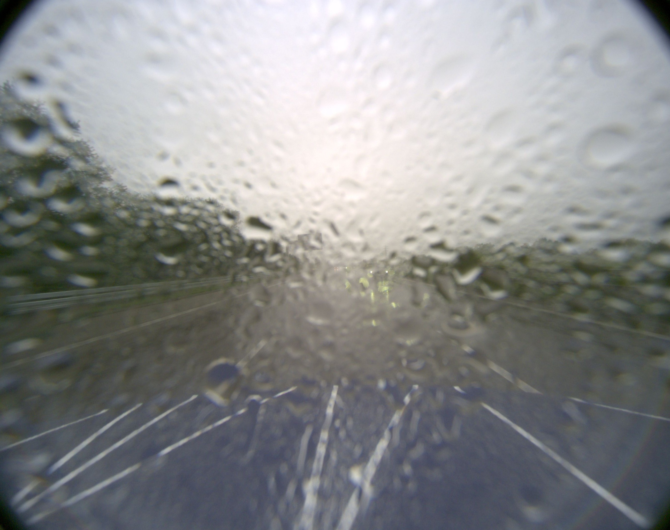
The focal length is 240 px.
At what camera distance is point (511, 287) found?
32.5 ft

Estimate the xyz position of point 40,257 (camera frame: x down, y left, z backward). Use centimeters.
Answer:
(-46, 1363, -1083)

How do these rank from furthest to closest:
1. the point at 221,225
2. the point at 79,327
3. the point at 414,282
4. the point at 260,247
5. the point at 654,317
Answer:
the point at 260,247 > the point at 221,225 > the point at 414,282 > the point at 79,327 > the point at 654,317

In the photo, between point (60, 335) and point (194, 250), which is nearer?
point (60, 335)

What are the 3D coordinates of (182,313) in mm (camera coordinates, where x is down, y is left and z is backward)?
(1737, 5848, -8954)

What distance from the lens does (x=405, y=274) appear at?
1015 inches

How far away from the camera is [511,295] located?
983cm

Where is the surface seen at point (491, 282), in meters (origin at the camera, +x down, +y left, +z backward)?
(0.69, -7.31, -11.08)

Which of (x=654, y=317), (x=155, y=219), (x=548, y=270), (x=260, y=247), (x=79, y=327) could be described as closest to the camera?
(x=654, y=317)

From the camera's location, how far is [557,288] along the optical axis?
789 centimetres

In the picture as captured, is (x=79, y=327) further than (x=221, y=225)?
No

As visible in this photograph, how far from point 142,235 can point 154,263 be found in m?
5.36

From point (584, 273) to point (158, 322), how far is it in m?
14.4

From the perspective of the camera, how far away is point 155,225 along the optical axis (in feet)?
95.6

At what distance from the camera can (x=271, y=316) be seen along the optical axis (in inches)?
310

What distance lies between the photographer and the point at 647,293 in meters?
5.69

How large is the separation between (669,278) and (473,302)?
7.78 metres

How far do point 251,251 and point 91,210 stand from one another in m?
39.4

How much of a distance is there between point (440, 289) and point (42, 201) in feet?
76.0

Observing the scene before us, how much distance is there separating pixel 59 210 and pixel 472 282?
23424 millimetres

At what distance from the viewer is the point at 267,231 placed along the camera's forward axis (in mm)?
73069

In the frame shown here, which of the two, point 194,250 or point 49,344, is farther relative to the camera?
point 194,250

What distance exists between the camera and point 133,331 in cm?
652
